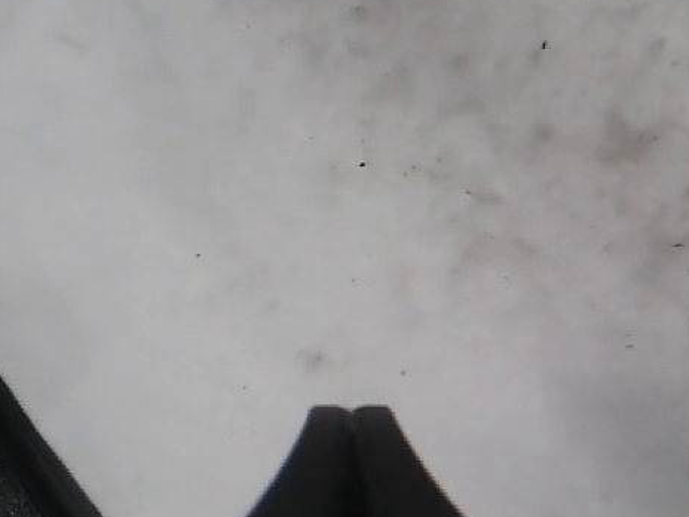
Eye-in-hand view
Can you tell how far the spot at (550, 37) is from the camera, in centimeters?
23.7 centimeters
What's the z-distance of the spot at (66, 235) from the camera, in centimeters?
31.8 centimeters
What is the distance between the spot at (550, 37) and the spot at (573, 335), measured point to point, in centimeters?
9.7 centimeters
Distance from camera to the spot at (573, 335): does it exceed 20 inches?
no
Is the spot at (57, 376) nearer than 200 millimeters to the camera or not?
no
